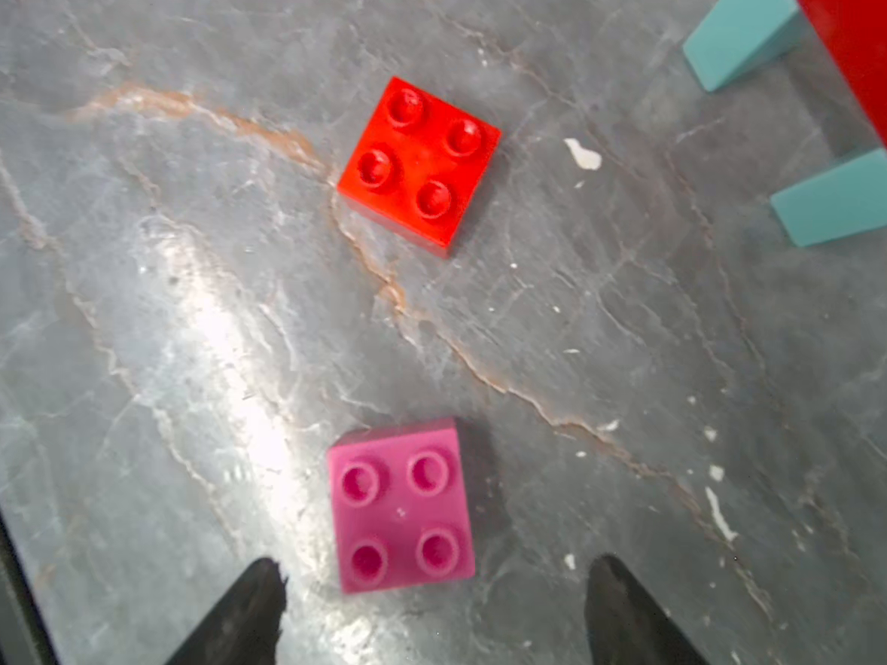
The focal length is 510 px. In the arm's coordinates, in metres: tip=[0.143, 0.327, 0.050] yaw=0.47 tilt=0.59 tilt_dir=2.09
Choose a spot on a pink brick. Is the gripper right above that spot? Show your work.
Pink brick: at (398, 485)
Spot straight below the gripper: (443, 534)
Gap right in the image ≈ -0.010 m
Gap up in the image ≈ 0.009 m
Image right, in the arm's axes = (cos(yaw), sin(yaw)) = (cos(0.47), sin(0.47)) = (0.892, 0.453)
Image up, in the arm's axes = (-sin(yaw), cos(yaw)) = (-0.453, 0.892)
Move = gap right × image right + gap up × image up = -0.010 × (0.892, 0.453) + 0.009 × (-0.453, 0.892) = (-0.013, 0.003) m
New position = tip + move = (0.143, 0.327) + (-0.013, 0.003) = (0.130, 0.330) m
Distance to move = √((-0.013)² + 0.003²) = 0.013 m
Lined up (within 0.02 m)? 0.013 < 0.02, so yes
